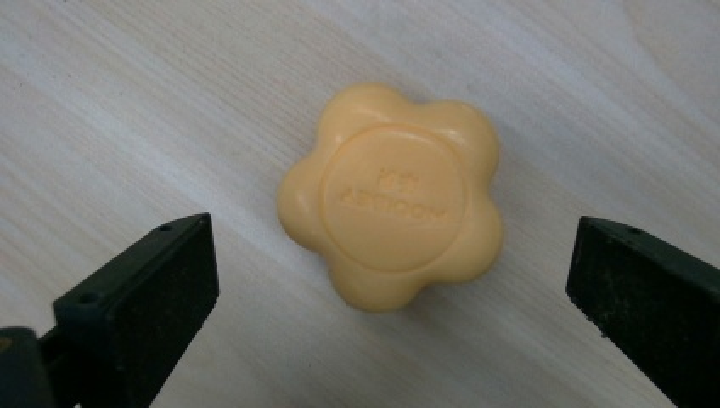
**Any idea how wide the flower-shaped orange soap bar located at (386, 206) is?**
approximately 5.7 cm

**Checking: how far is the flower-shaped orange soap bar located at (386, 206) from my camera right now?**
approximately 9.7 cm

